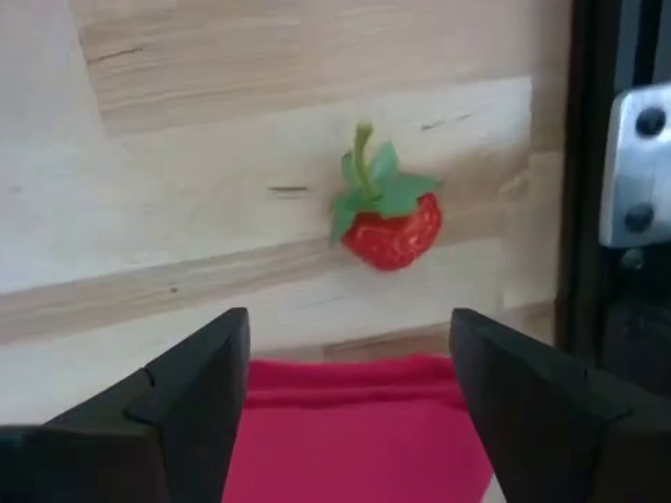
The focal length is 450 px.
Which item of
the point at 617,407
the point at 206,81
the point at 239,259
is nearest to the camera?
the point at 617,407

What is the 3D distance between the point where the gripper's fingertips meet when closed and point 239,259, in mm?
64

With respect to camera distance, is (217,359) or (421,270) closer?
(217,359)

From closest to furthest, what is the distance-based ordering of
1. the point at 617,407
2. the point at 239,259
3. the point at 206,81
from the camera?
the point at 617,407, the point at 206,81, the point at 239,259

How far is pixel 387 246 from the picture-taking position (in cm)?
13.7

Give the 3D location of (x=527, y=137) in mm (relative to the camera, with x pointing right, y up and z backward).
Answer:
(66, 40, -160)

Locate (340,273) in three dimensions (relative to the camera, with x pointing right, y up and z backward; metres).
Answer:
(0.002, -0.008, -0.165)

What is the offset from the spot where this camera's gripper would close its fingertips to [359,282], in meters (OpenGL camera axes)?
(0.002, 0.007, -0.058)

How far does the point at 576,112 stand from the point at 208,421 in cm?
15.3

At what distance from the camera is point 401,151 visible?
154mm

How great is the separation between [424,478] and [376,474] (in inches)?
0.82

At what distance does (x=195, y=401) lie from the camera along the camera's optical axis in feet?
0.221

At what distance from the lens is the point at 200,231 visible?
0.497 feet

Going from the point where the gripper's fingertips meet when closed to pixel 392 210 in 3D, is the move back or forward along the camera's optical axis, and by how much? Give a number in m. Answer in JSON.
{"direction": "forward", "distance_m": 0.025}

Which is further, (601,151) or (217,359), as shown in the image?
(601,151)

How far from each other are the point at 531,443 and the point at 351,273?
96mm

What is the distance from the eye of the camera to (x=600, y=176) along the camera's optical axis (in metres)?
0.148

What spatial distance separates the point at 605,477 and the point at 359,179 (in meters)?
0.108

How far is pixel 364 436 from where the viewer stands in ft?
0.559

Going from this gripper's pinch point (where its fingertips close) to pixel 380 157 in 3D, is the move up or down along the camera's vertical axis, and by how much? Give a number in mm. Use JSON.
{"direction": "up", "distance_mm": 50}

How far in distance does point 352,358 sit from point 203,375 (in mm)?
113

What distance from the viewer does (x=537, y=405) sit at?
7.5 cm

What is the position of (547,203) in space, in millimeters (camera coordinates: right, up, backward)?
(78, 18, -170)

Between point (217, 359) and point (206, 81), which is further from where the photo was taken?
point (206, 81)

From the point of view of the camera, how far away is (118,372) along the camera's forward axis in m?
0.164

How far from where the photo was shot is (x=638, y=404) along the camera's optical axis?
6.4cm

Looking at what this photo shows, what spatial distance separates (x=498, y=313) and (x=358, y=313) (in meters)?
0.057
